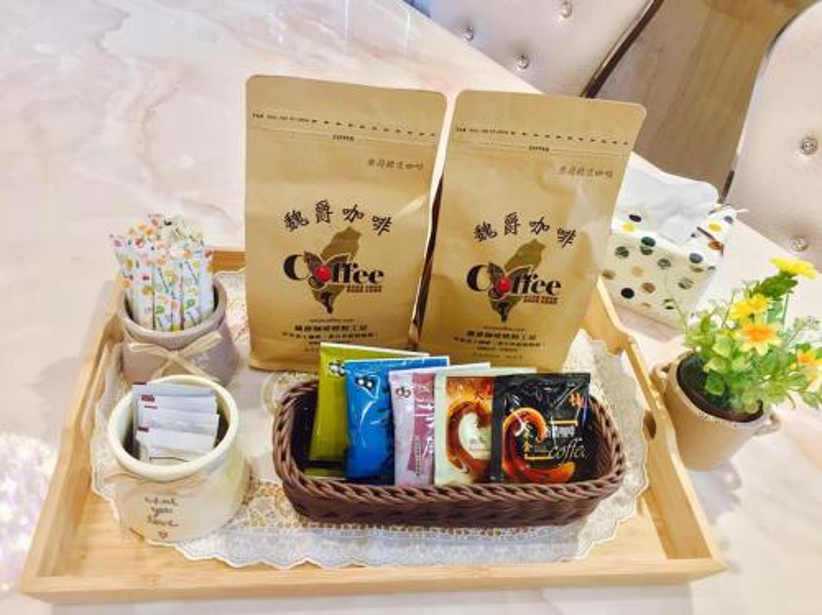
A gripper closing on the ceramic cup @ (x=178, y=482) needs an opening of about 107mm.
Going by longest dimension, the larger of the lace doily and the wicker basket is the lace doily.
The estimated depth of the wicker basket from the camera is 737mm.
